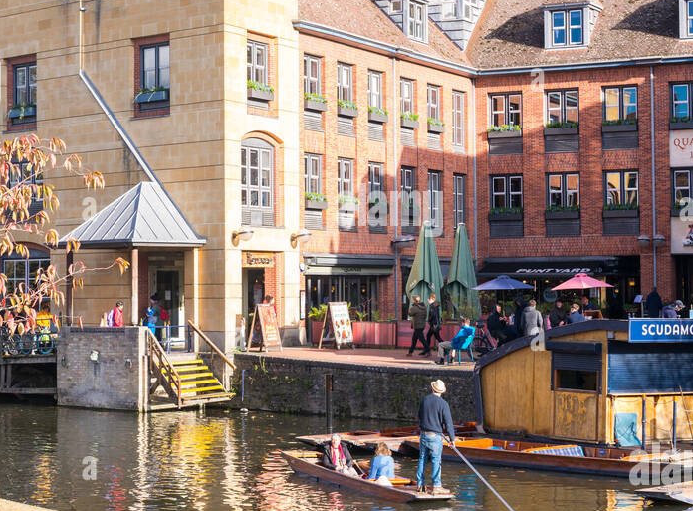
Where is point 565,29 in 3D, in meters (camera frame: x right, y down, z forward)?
(8.46, -8.75, 46.52)

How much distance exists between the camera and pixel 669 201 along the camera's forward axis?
44.0m

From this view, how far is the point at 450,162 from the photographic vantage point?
153ft

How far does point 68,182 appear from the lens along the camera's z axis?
40.8 meters

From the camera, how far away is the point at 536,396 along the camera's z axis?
2531 centimetres

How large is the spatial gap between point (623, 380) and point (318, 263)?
58.5 ft

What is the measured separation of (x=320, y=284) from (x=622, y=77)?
14.1 metres

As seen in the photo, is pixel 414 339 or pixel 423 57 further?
pixel 423 57

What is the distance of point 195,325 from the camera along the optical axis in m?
37.6

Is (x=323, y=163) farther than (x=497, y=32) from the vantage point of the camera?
No

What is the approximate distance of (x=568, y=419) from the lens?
2454cm

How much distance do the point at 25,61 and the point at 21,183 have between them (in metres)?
31.6

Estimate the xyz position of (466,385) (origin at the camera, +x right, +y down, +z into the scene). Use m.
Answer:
(3.00, 3.26, 30.14)

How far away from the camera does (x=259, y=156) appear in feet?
127

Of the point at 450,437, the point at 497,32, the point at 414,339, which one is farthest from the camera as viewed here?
the point at 497,32

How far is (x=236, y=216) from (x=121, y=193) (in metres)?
4.11

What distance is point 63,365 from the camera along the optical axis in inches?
1420

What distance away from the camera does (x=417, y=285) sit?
118 feet

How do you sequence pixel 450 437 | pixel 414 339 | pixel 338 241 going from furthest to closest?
pixel 338 241 → pixel 414 339 → pixel 450 437

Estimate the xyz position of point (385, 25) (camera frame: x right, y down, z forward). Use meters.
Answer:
(1.47, -8.58, 45.08)

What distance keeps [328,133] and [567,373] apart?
18151 mm

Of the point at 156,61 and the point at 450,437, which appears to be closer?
the point at 450,437

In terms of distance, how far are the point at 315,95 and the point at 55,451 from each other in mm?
17440
